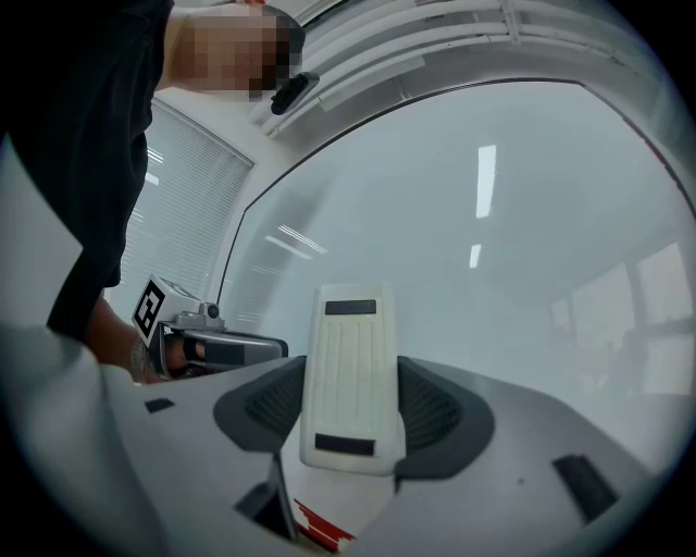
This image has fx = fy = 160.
- straight-line distance the surface at x=413, y=287 to the white ribbed rectangular eraser at x=351, y=374: 10.8 centimetres
- depth margin the surface at x=249, y=356 over the white ribbed rectangular eraser at x=351, y=374: 4.3 centimetres
- the surface at x=413, y=287 distance to camera: 15.9 centimetres
- the surface at x=342, y=270 camera range: 22.3 centimetres
- depth at the surface at x=360, y=335: 9.6 centimetres
